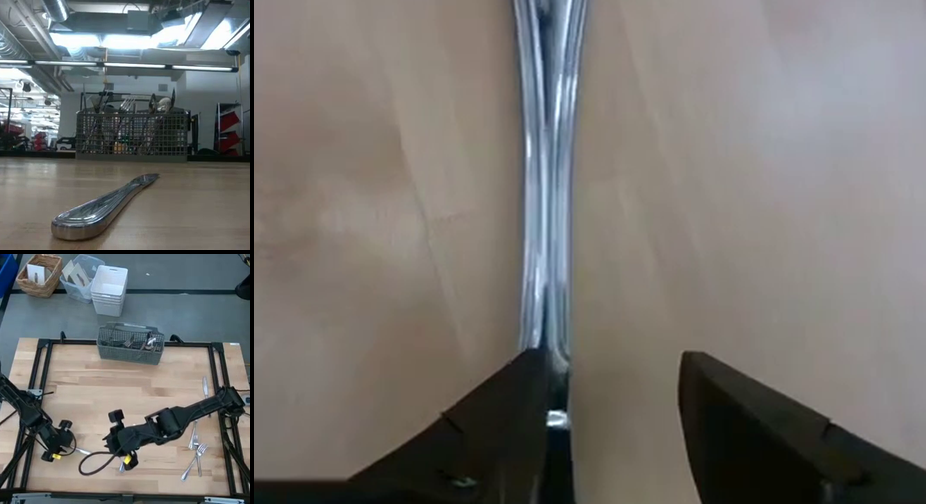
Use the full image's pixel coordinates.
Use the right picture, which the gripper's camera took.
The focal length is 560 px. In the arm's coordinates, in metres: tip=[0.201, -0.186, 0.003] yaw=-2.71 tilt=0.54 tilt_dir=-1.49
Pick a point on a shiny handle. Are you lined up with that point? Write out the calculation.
Shiny handle: pixel (547, 170)
Spot straight below the gripper: (586, 377)
Offset right in the image: about -0.009 m
Offset up in the image: about 0.042 m
Image right, in the arm's axes = (cos(yaw), sin(yaw)) = (cos(-2.71), sin(-2.71)) = (-0.908, -0.418)
Image up, in the arm's axes = (-sin(yaw), cos(yaw)) = (0.418, -0.908)
Move = offset right * image right + offset up * image up = -0.009 * (-0.908, -0.418) + 0.042 * (0.418, -0.908) = (0.026, -0.034) m
New position = tip + move = (0.201, -0.186) + (0.026, -0.034) = (0.227, -0.220) m
Length of the move = sqrt(0.026^2 + (-0.034)^2) = 0.043 m
Lined up (within 0.02 m)? 0.043 >= 0.02, so no
